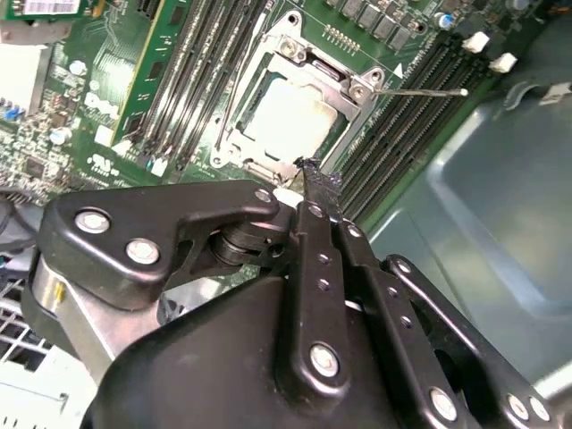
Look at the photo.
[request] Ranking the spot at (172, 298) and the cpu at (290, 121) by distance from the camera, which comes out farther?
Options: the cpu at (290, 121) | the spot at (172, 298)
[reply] the spot at (172, 298)
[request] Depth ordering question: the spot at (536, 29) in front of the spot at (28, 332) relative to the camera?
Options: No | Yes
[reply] Yes
